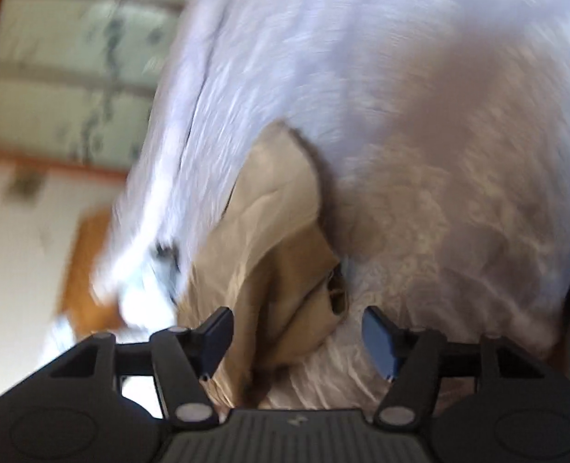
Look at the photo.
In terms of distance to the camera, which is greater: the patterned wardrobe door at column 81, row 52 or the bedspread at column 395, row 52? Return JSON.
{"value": "patterned wardrobe door"}
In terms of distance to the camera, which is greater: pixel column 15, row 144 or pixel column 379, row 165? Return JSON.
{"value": "pixel column 15, row 144"}
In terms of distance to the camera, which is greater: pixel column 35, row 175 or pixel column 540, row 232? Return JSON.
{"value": "pixel column 35, row 175"}
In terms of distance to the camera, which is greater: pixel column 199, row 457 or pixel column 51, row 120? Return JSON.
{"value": "pixel column 51, row 120"}
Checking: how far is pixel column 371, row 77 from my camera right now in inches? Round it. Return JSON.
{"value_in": 8}
